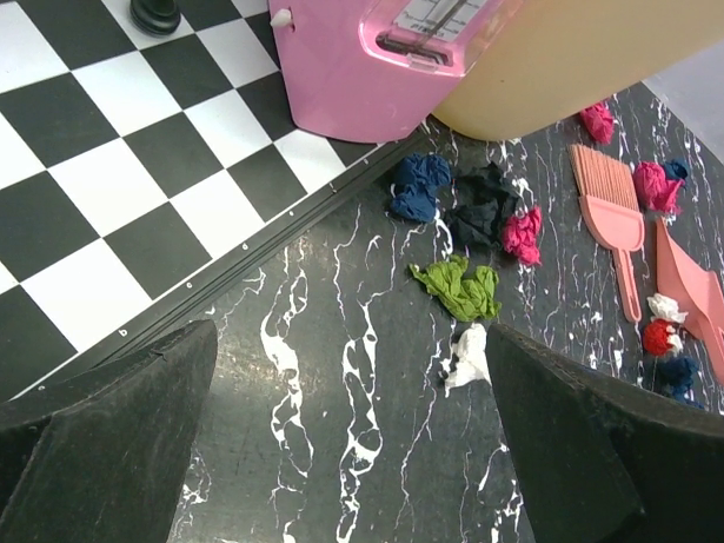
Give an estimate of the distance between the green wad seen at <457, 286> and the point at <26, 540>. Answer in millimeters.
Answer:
Roughly 288 mm in a straight line.
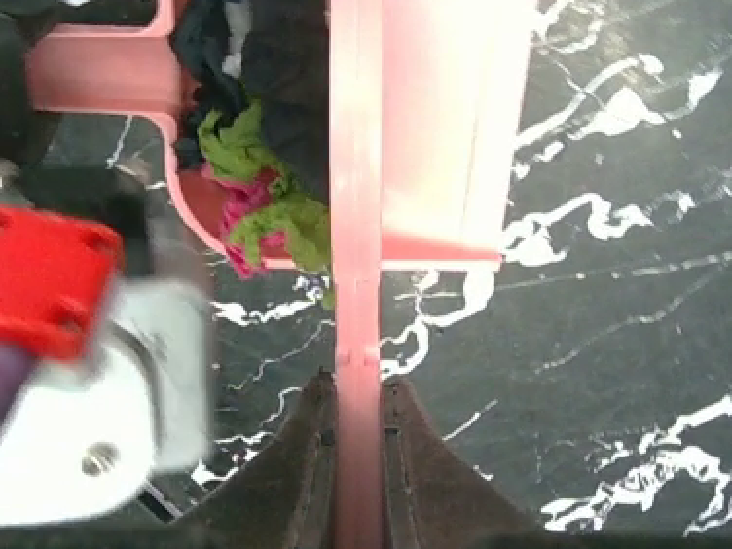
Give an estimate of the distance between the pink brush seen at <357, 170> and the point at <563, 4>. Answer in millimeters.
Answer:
Roughly 177 mm in a straight line.
